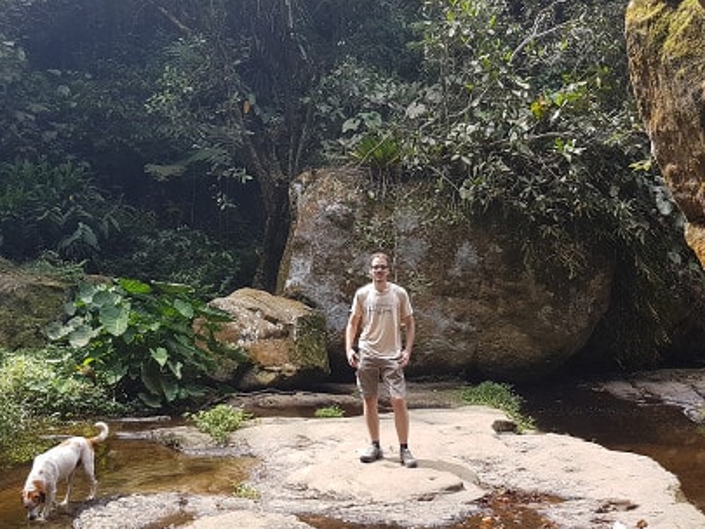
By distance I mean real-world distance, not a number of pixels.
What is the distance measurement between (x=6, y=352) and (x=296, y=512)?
6024 millimetres

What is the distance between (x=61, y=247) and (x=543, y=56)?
8023 millimetres

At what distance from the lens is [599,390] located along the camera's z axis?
1148 cm

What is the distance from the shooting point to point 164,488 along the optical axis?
20.4 ft

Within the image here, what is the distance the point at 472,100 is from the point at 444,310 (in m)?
2.87

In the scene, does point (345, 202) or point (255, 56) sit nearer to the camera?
point (345, 202)

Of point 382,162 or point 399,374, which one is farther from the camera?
point 382,162

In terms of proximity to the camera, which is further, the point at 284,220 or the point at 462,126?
the point at 284,220

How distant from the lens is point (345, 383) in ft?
37.0

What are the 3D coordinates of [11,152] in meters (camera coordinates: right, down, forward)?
(-6.07, -1.99, 15.64)

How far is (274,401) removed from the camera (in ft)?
32.4

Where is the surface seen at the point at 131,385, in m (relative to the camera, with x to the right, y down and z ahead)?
(-2.42, 1.33, 9.49)

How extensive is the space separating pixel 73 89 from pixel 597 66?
960 cm

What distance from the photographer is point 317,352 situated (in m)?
10.7

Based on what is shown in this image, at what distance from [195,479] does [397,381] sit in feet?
5.70

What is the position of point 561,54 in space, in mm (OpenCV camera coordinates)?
(2944, -2948, 12586)

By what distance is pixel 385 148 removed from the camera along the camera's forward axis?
11751 mm

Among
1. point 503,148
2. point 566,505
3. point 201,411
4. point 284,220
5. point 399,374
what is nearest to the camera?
point 566,505

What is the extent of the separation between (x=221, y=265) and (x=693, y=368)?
7.62 meters

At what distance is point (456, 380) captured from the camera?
11.5 meters

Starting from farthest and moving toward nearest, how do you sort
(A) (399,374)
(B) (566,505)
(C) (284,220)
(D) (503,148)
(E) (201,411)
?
(C) (284,220), (D) (503,148), (E) (201,411), (A) (399,374), (B) (566,505)

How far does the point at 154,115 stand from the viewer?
1589cm

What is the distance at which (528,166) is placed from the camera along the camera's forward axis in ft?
37.5
